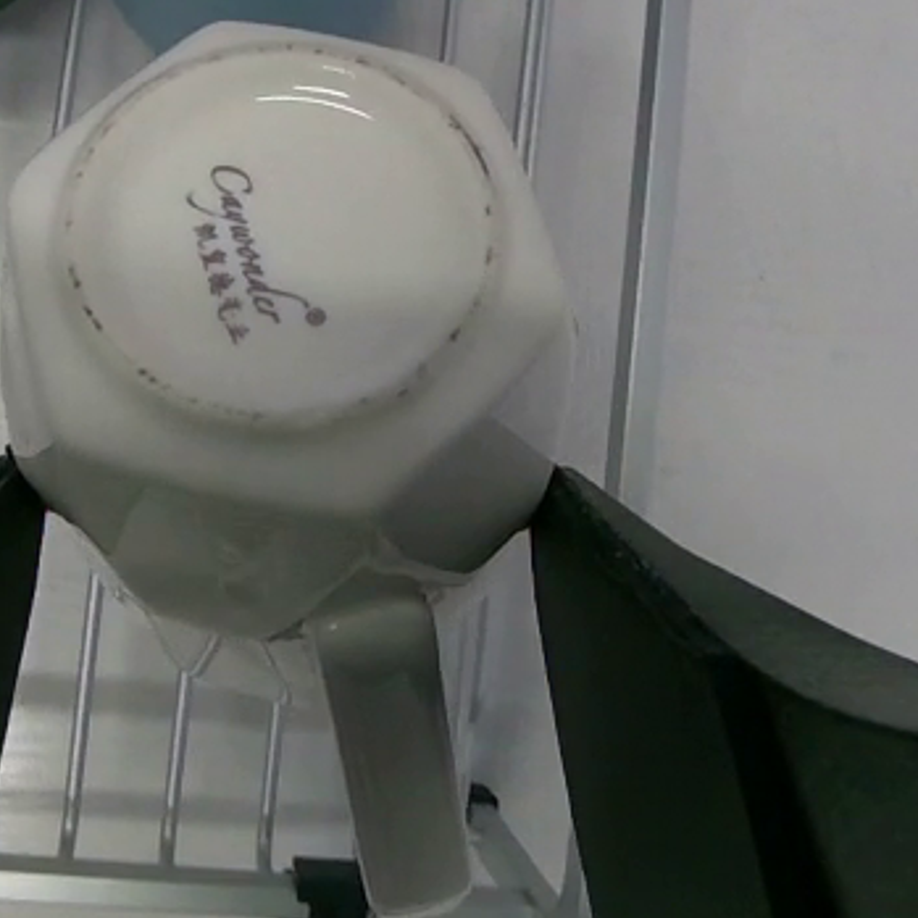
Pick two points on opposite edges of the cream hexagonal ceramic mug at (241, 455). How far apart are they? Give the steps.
Actual size ~ 6.2 cm
Endpoints: (9, 412), (529, 508)
Size in pixels = sqrt((529 - 9)**2 + (508 - 412)**2) = 529 px
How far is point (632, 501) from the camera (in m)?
0.217
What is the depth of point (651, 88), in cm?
22.2
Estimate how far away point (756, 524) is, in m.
0.322
